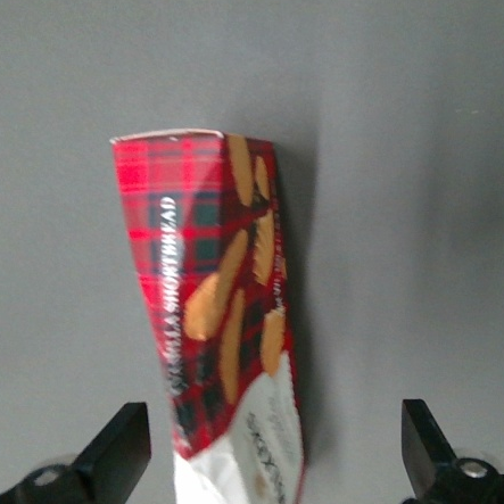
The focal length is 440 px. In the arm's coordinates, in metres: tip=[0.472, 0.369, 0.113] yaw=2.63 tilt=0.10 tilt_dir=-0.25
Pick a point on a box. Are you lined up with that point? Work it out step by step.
Box: at (223, 315)
Going straight down, the gripper lands at: (301, 313)
Error right in the image ≈ -0.022 m
Error up in the image ≈ 0.028 m
Image right, in the arm's axes = (cos(yaw), sin(yaw)) = (cos(2.63), sin(2.63)) = (-0.872, 0.490)
Image up, in the arm's axes = (-sin(yaw), cos(yaw)) = (-0.490, -0.872)
Move = error right · image right + error up · image up = -0.022 · (-0.872, 0.490) + 0.028 · (-0.490, -0.872) = (0.005, -0.035) m
Goal = tip + move = (0.472, 0.369) + (0.005, -0.035) = (0.477, 0.334) m
Distance to move = √(0.005² + (-0.035)²) = 0.035 m
Lined up (within 0.02 m)? 0.035 ≥ 0.02, so no
